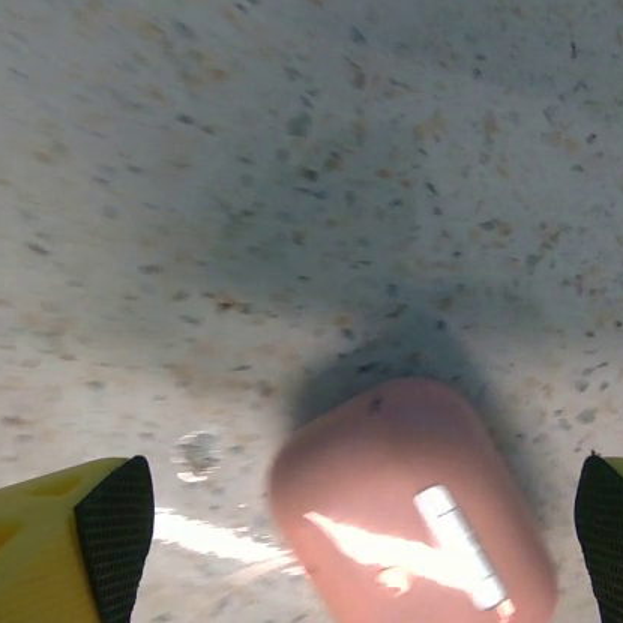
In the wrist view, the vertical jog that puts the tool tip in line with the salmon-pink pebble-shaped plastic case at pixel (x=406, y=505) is 0.014 m down.
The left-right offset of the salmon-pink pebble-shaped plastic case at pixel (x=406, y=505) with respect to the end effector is 0.008 m right.
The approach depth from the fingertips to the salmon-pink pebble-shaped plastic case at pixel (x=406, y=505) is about 0.009 m.
